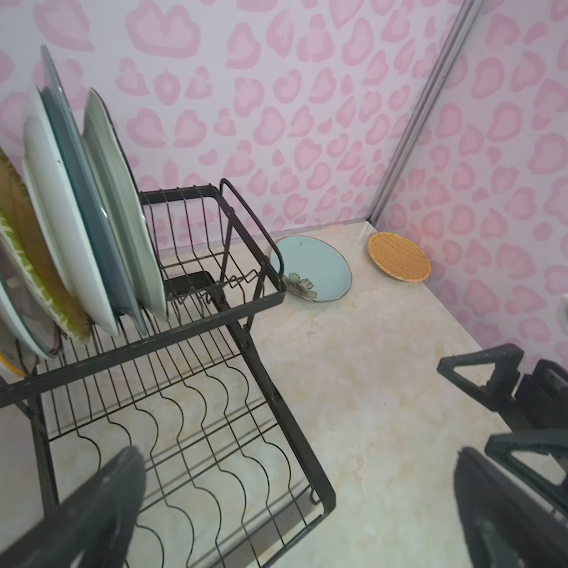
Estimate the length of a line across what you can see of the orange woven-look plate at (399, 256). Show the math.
True span ≈ 18.3 cm
Edges: (368, 240), (430, 274)
Apparent span = √((430 - 368)² + (274 - 240)²) = 71 px
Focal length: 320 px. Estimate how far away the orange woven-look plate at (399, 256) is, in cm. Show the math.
Depth = focal length × true span / apparent span = 320 × 18.3 / 71 = 82.5 cm
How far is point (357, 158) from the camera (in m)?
0.817
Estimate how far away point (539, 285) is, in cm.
67.5
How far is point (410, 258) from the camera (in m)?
0.861
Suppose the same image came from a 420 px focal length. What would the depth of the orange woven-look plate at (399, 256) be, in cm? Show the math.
Depth = focal length × true span / apparent span = 420 × 18.3 / 71 = 108.3 cm
